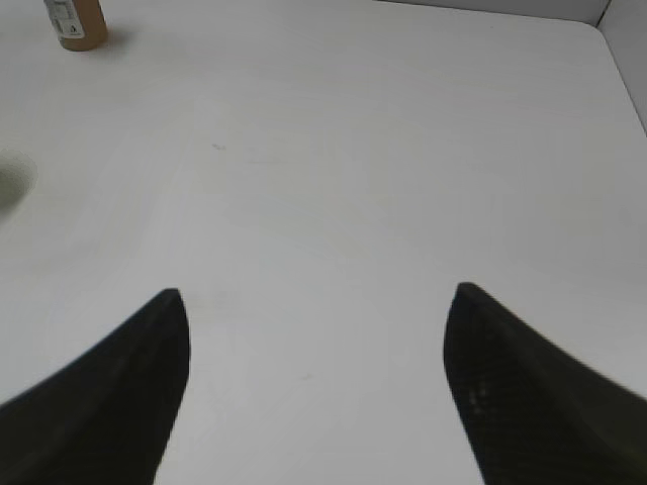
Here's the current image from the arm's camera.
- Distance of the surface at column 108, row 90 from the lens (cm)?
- Depth: 48.2 centimetres.
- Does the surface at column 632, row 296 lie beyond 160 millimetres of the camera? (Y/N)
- Y.
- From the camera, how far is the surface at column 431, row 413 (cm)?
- Roughly 30.9 centimetres.
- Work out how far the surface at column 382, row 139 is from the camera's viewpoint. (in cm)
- The camera is 45.5 centimetres from the surface at column 382, row 139.
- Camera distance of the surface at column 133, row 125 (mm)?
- 453 millimetres.
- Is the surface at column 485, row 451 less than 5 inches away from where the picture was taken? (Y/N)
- Y.
